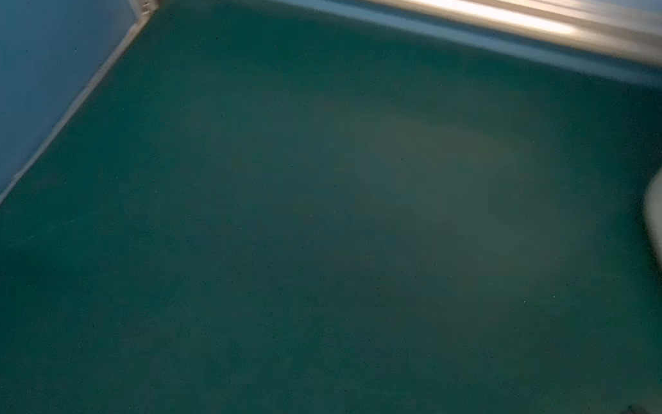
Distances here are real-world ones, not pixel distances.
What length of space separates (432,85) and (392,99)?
0.148 ft

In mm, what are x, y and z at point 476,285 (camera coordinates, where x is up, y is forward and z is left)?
(-54, 311, -109)

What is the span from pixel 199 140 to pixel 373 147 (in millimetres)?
145

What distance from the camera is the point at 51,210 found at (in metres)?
0.348

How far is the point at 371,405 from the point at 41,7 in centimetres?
40.2

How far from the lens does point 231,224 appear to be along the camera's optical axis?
1.108 feet

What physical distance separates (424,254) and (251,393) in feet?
0.476

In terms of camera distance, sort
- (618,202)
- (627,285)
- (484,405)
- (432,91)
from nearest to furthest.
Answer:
(484,405)
(627,285)
(618,202)
(432,91)

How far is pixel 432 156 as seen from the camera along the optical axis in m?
0.363

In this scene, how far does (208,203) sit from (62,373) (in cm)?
13.0

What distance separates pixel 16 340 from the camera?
30.5cm

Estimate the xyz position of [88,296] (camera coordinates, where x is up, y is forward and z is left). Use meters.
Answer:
(-0.054, 0.317, 0.159)

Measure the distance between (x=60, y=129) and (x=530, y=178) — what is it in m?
0.397

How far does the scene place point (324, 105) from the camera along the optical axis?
0.391 m

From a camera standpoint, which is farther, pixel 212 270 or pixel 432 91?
pixel 432 91

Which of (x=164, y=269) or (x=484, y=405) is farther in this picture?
(x=164, y=269)

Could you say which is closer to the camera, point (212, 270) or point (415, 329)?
point (415, 329)

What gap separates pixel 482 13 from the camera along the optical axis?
0.357 metres

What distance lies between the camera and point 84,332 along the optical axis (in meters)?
0.306

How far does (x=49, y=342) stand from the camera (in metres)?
0.304

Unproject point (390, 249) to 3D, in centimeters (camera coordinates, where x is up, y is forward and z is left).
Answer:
(-3.0, 32.5, -4.7)

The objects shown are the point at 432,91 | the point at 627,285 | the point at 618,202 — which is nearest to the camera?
the point at 627,285

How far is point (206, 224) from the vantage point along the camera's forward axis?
0.338 metres
